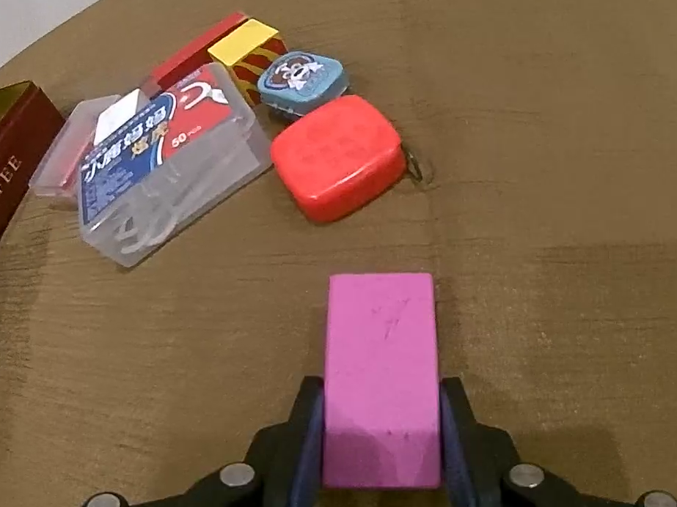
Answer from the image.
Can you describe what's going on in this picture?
A gripper with two dark jaws is holding a block above or on a brown surface. Beyond it sits a cluster of small boxes and cases, including a clear one with a printed label and a small tin with a cartoon animal on its lid.
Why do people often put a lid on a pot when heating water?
A lid keeps heat and steam in, so the water boils sooner.
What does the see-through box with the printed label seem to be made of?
It seems to be made of clear plastic.
Grasp planning: width of the pink block located at 380,371? Measure in millimetres. Roughly is fine.
About 29 millimeters.
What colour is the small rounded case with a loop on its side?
Bright red
